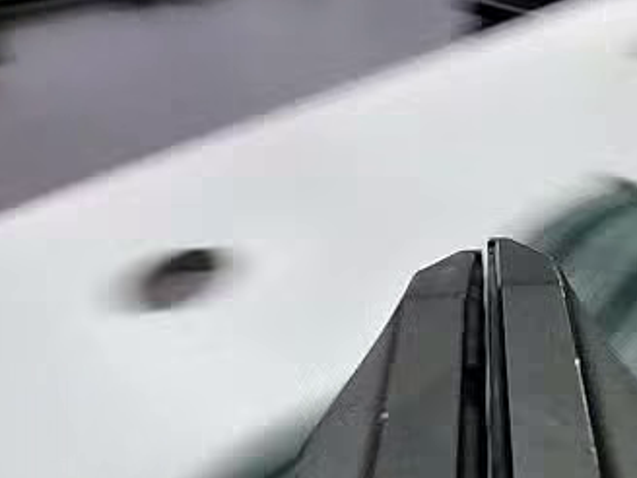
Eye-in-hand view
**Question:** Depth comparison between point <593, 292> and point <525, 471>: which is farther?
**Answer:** Of point <593, 292> and point <525, 471>, the one with the larger depth is point <593, 292>.

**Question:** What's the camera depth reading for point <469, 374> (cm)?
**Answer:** The estimated depth of point <469, 374> from the camera is 6.6 centimeters.

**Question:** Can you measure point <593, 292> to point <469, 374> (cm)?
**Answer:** In the real scene, point <593, 292> and point <469, 374> are separated by 23.3 centimeters, point to point.

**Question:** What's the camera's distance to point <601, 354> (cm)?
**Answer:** Looking through the camera, point <601, 354> is about 6.3 centimeters away.

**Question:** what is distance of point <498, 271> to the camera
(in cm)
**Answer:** Point <498, 271> lies at roughly 7.9 centimeters from the camera.

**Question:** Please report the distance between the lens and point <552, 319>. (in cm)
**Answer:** The distance from the camera to point <552, 319> is 6.8 centimeters.

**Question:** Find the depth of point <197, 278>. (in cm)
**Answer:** The distance between the lens and point <197, 278> is 33.1 centimeters.

